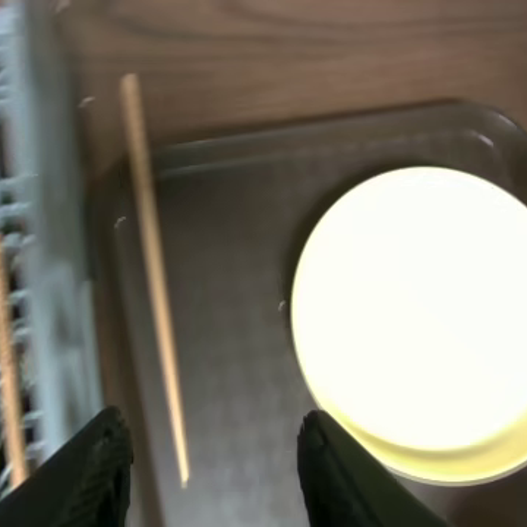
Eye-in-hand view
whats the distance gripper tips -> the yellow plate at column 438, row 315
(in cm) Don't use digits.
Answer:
Twenty-five centimetres.
